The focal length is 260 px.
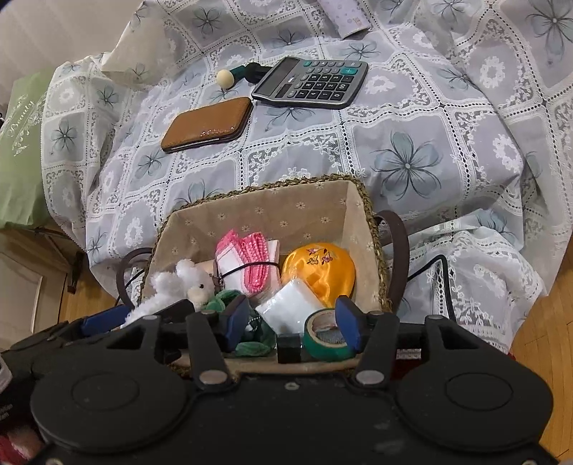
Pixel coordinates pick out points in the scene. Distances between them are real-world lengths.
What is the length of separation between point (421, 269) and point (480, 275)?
0.200 feet

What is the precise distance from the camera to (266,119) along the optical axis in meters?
0.330

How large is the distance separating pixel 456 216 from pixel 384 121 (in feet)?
0.422

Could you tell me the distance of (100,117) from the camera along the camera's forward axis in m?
0.441

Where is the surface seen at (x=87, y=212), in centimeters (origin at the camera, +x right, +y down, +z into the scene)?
(-40.6, -4.7, 41.1)

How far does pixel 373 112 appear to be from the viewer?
269 millimetres

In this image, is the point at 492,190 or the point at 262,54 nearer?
the point at 492,190

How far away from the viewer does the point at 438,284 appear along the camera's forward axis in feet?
0.708

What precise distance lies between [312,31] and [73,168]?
560 mm

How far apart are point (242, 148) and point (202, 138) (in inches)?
3.21

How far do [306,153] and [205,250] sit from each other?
0.562 feet

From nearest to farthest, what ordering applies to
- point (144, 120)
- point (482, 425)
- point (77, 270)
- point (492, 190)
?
point (482, 425) → point (492, 190) → point (144, 120) → point (77, 270)

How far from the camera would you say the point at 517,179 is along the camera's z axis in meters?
0.204

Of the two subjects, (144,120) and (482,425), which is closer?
(482,425)

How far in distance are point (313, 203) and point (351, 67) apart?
0.219 meters

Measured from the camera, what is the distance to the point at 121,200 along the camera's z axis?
0.374 m

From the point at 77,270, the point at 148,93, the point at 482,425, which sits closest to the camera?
the point at 482,425

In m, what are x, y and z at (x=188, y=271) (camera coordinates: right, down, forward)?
(-0.103, 0.034, 0.247)

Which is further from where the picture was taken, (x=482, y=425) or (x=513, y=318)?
(x=513, y=318)

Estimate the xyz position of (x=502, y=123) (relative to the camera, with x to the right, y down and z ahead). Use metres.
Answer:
(0.234, -0.126, 0.213)

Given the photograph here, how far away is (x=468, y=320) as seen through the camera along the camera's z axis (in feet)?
0.595

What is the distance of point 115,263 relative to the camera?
0.369m

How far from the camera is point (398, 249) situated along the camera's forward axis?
18.1 cm
